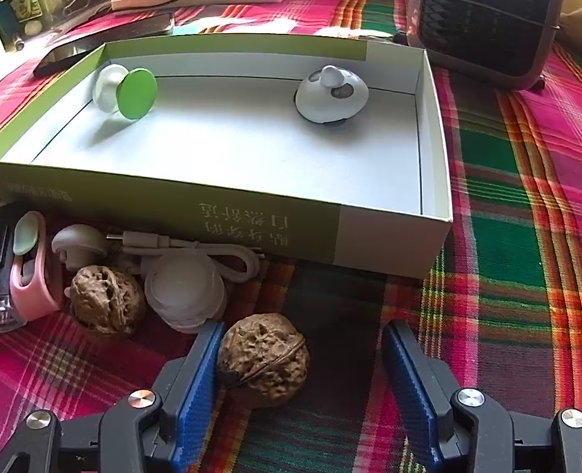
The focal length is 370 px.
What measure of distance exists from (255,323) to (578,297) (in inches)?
5.62

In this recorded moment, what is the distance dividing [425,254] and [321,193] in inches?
2.39

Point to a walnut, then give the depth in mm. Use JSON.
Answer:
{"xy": [266, 360], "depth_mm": 100}

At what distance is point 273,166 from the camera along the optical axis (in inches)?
7.08

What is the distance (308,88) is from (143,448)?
191 mm

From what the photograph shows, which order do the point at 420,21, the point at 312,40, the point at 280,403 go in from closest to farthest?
1. the point at 280,403
2. the point at 312,40
3. the point at 420,21

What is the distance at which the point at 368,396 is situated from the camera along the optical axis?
112mm

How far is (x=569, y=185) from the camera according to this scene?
17.3 centimetres

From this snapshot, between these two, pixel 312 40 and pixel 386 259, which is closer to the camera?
pixel 386 259

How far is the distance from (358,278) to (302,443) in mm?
66

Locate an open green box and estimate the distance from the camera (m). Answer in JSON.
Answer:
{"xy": [162, 200], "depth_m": 0.132}

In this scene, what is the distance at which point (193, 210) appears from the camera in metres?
0.133

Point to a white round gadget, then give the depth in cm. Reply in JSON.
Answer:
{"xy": [331, 96], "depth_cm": 19.1}

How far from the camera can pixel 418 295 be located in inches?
5.29

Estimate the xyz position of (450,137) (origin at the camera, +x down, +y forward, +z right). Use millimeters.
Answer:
(-58, 196, 94)

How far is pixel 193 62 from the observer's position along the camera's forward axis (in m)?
0.235

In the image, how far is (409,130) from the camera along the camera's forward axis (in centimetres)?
19.4

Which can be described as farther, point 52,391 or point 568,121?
point 568,121

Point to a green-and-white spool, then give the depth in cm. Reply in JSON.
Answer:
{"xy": [127, 91], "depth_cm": 19.5}

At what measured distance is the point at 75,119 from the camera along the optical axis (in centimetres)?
22.2

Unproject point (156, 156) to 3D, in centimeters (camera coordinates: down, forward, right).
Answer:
(-4.4, 18.8, -7.4)
